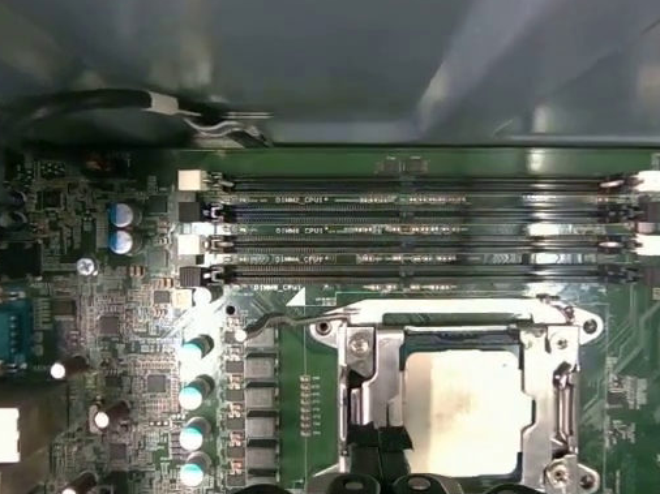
Find the distance between the cpu at (467, 415) and the camera. -> 17.4 cm
Find the distance between point (13, 78) and the camera. -> 11.4 cm
Find the distance between point (532, 50) and the camera. -> 9.5 cm
Find the distance between point (197, 220) and the camera. -> 16.4 cm
Find the distance between point (84, 456) and the camera. -> 18.5 cm
Find the distance between point (99, 340) and the camera. -> 18.5 cm
What's the depth to point (470, 465)? -> 17.5 cm
What's the z-distance of point (587, 90) from the camera? -> 12.0 cm
